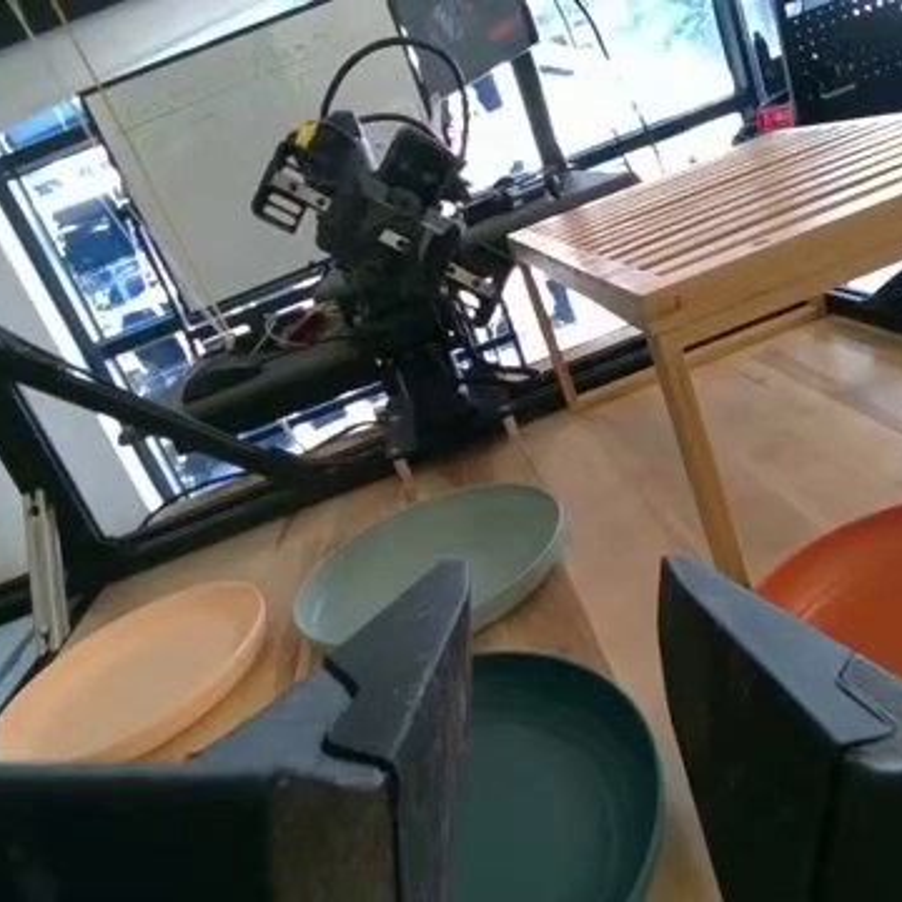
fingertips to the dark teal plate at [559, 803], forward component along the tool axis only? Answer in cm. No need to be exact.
15 cm
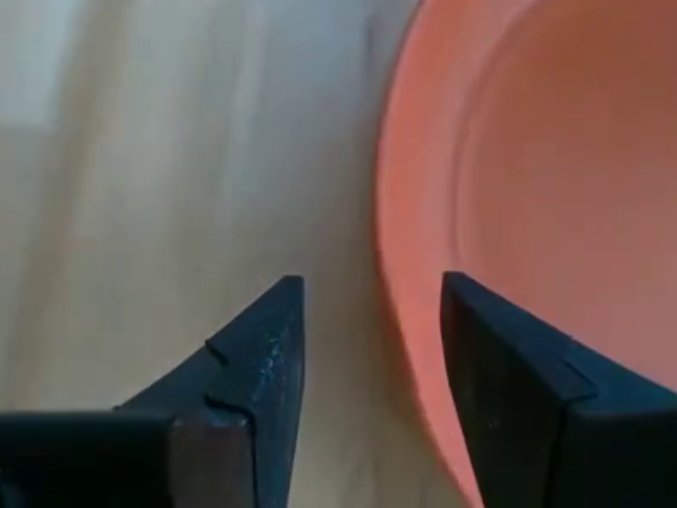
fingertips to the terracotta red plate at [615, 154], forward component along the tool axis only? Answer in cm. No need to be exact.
4 cm
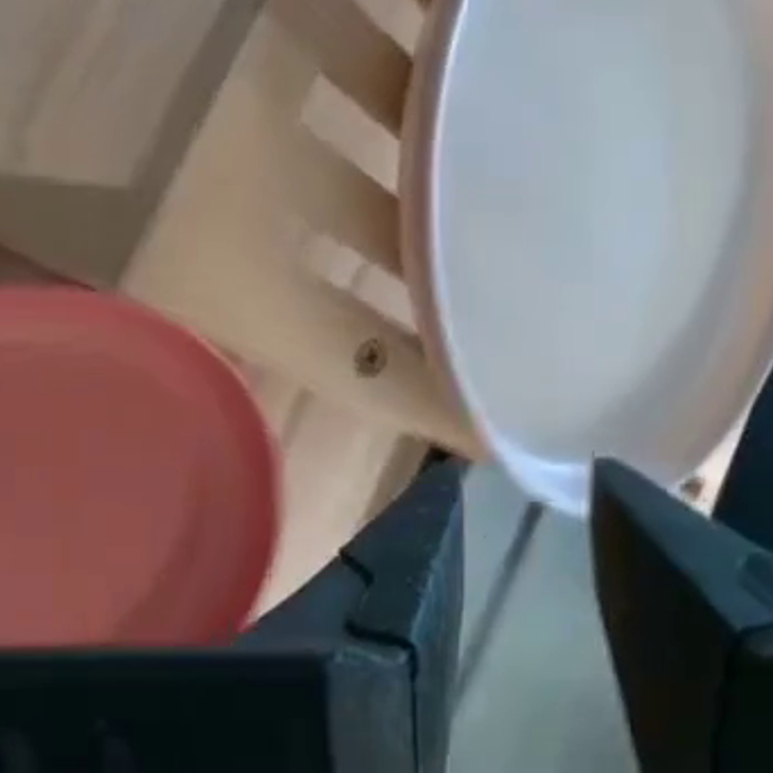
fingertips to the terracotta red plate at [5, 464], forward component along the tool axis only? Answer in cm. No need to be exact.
14 cm
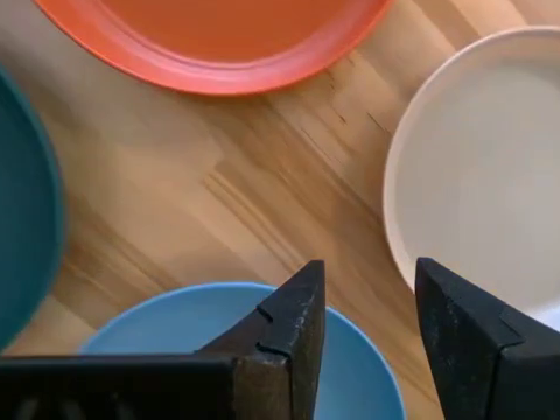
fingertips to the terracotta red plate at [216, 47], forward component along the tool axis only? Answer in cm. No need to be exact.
11 cm
